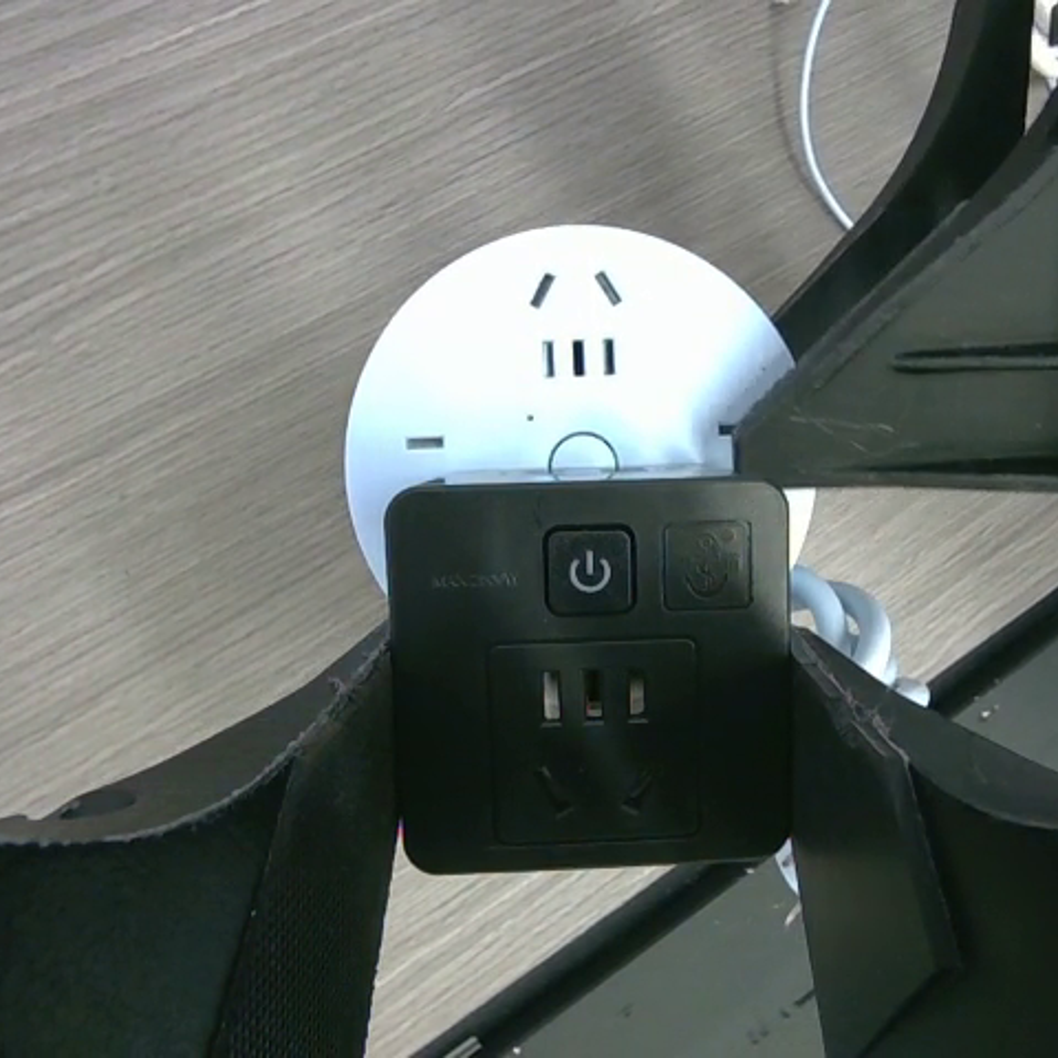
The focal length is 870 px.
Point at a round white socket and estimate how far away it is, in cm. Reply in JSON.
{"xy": [560, 351], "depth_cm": 18.1}
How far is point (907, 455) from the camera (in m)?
0.168
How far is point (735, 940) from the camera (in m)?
0.337
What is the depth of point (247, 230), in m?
0.277
